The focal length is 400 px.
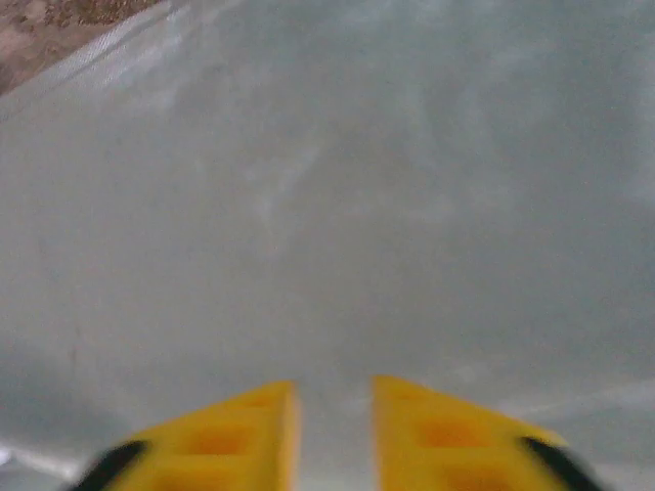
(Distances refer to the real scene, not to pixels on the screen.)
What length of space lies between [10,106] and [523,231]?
31.0 centimetres

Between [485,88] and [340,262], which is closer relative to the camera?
[485,88]

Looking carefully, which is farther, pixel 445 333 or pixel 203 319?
pixel 203 319

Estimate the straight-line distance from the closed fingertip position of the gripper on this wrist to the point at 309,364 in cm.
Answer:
11.0

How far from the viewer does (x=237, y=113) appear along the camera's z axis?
20.0 centimetres

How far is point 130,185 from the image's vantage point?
228 mm

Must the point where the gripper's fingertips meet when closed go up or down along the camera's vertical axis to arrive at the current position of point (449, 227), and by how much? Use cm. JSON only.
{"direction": "up", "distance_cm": 4.3}

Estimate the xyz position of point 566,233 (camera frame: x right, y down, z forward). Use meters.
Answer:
(0.094, -0.005, 0.157)

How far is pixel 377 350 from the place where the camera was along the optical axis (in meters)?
0.188

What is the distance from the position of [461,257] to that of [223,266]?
12.0cm

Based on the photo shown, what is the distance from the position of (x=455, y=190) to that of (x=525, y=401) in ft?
0.308

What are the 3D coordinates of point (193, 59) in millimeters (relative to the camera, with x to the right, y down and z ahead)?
(-70, -96, 205)

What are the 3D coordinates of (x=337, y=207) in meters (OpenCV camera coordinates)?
(0.004, -0.018, 0.187)

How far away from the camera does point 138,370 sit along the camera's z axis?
240mm

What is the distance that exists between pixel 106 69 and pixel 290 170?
0.129 metres

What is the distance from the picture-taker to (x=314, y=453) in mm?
205

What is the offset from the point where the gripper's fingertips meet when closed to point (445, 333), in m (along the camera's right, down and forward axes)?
(0.051, 0.004, 0.083)

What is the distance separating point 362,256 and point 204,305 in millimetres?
94

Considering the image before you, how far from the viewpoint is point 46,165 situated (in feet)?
0.816

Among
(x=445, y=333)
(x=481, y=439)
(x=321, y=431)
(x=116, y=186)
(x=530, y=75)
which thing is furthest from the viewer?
(x=116, y=186)

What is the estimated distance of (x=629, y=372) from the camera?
6.06 inches

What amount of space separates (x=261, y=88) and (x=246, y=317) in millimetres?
116

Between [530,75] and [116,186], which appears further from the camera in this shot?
[116,186]

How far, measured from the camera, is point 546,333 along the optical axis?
16.3 centimetres

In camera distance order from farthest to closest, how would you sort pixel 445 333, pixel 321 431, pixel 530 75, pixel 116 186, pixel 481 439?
1. pixel 116 186
2. pixel 321 431
3. pixel 445 333
4. pixel 530 75
5. pixel 481 439

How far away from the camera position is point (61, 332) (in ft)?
0.850

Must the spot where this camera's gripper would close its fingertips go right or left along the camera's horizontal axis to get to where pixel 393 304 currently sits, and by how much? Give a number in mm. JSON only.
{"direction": "right", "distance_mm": 28}
